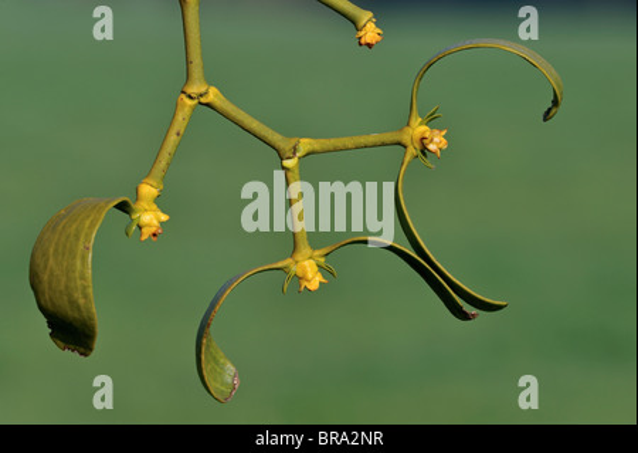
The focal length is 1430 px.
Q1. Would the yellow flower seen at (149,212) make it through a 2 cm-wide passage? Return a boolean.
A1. true

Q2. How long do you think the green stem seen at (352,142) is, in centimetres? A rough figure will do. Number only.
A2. 3

